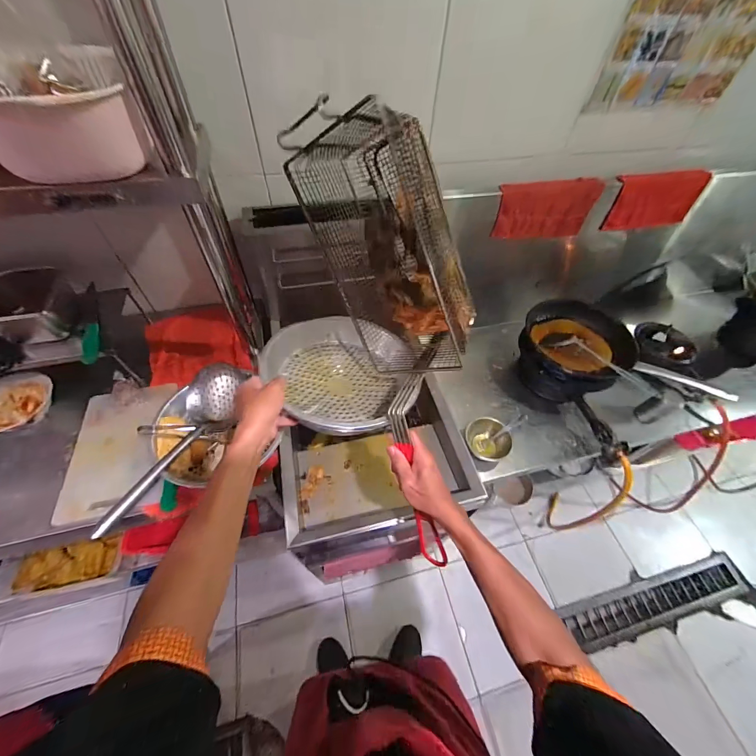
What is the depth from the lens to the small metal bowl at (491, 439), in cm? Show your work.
Opposite edges: (464, 439), (512, 439)
True size across the line of sight ≈ 13.6 cm
Size in the image = 512 − 464 = 48 px
Focal length ≈ 320 px
Depth = focal length × true size / size in the image = 320 × 13.6 / 48 = 90.7 cm
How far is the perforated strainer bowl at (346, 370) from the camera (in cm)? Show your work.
Opposite edges: (260, 376), (410, 376)
True size across the line of sight ≈ 26.7 cm
Size in the image = 410 − 260 = 150 px
Depth = focal length × true size / size in the image = 320 × 26.7 / 150 = 57.0 cm
